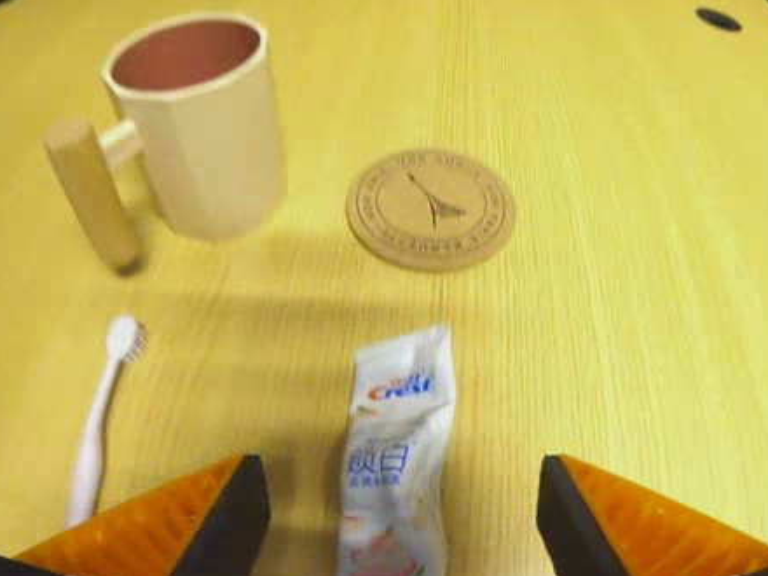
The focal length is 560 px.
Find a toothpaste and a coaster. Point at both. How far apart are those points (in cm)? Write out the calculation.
Toothpaste: pixel (390, 507), depth: about 15.6 cm
Coaster: pixel (433, 210), depth: about 28.9 cm
Gap across the image: about 11.1 cm
Depth gap = 28.9 - 15.6 = 13.3 cm
Distance = sqrt(gap across the image^2 + depth gap^2) = sqrt(11.1^2 + 13.3^2) = 17.3 cm
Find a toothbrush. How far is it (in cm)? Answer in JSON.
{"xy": [100, 419], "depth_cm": 20.0}
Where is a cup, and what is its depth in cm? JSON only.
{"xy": [198, 123], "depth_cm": 21.7}
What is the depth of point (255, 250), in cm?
27.2
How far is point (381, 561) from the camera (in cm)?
14.3
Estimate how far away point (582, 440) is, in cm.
20.7
